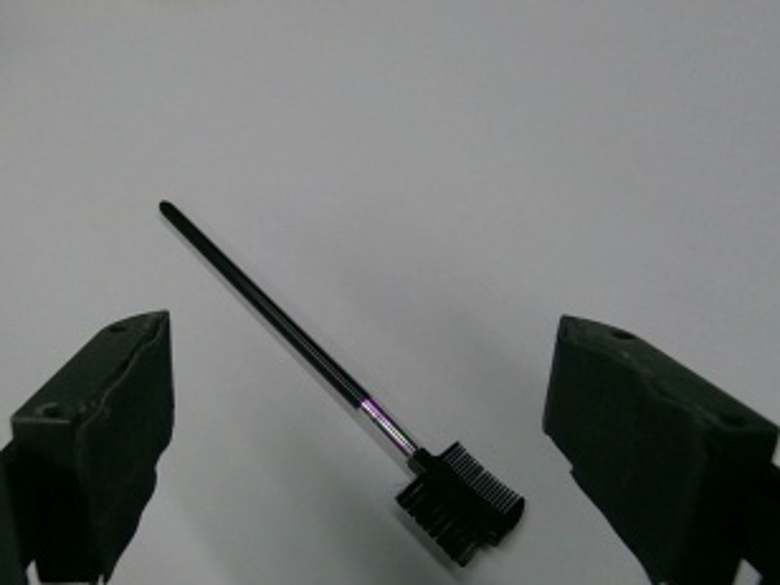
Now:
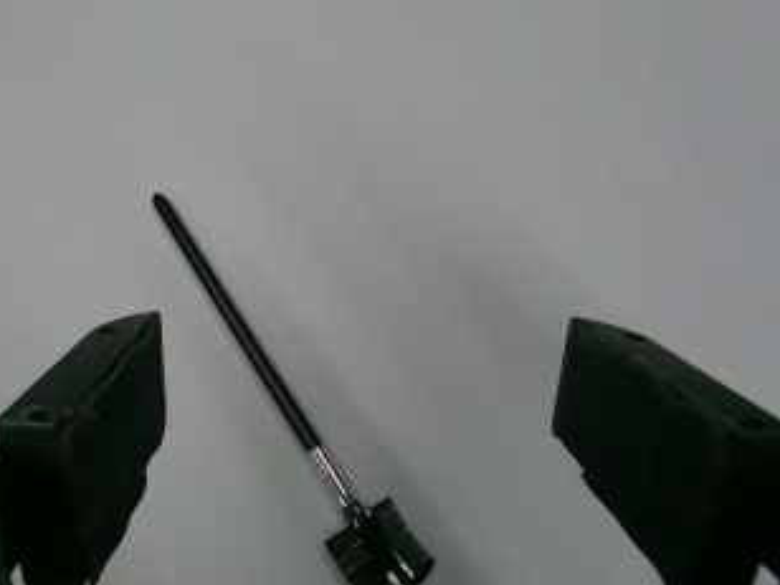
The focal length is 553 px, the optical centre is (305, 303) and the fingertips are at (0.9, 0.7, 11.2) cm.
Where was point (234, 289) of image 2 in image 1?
[253, 275]
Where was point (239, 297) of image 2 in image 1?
[259, 280]
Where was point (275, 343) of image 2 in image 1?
[304, 315]
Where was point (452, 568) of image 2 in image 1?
[545, 505]
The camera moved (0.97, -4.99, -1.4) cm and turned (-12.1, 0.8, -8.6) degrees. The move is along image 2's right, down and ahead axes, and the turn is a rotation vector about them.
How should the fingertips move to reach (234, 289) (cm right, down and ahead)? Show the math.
In image 1: (253, 275)
Lens distortion: small
With the camera's turn undone = (253, 275) rotated by (12.1, -0.8, 8.6) degrees = (257, 147)
Shift in y = 147 − 289 = -142 px
Pixels from centre = 147 − 303 = -156 px
Depth = (focal length × move down − pixels from centre × move ahead) / shift = (553 × (-4.99) − (-156) × (-1.4)) / (-142) = (-2759.47 − 218.4) / (-142) = -2977.87 / (-142) = 21.0 cm
Right of the camera = (x − centre x) × depth / focal length = (234 − 305) × 21.0 / 553 = -2.7 cm
Down from the camera = (y − centre y) × depth / focal length = (289 − 303) × 21.0 / 553 = -0.5 cm
Offset = (right, down, depth) − fingertips = (-2.7, -0.5, 21.0) − (0.9, 0.7, 11.2) = (-3.6, -1.2, 9.8) cm
Would closing now pinch that exact spot? no
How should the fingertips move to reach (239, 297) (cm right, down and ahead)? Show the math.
In image 1: (259, 280)
Lens distortion: small
With the camera's turn undone = (259, 280) rotated by (12.1, -0.8, 8.6) degrees = (263, 153)
Shift in y = 153 − 297 = -144 px
Pixels from centre = 153 − 303 = -150 px
Depth = (focal length × move down − pixels from centre × move ahead) / shift = (553 × (-4.99) − (-150) × (-1.4)) / (-144) = (-2759.47 − 210) / (-144) = -2969.47 / (-144) = 20.6 cm
Right of the camera = (x − centre x) × depth / focal length = (239 − 305) × 20.6 / 553 = -2.5 cm
Down from the camera = (y − centre y) × depth / focal length = (297 − 303) × 20.6 / 553 = -0.2 cm
Offset = (right, down, depth) − fingertips = (-2.5, -0.2, 20.6) − (0.9, 0.7, 11.2) = (-3.4, -0.9, 9.4) cm
Would closing now pinch that exact spot? no
